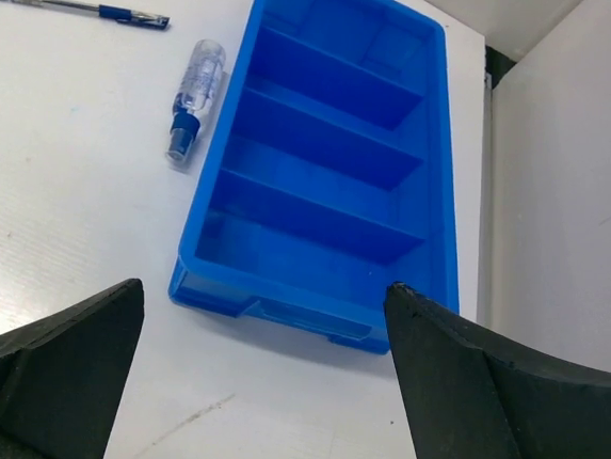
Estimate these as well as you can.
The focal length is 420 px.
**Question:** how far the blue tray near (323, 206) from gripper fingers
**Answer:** 18.1 cm.

